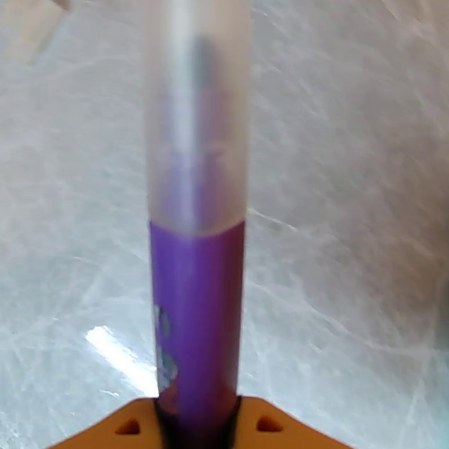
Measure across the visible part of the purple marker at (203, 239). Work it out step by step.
Physical size ≈ 1.5 cm
Endpoints: (150, 239), (243, 239)
Size in the image = 243 - 150 = 93 px
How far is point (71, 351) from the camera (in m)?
0.208
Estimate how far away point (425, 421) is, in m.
0.160
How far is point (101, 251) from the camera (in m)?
0.212
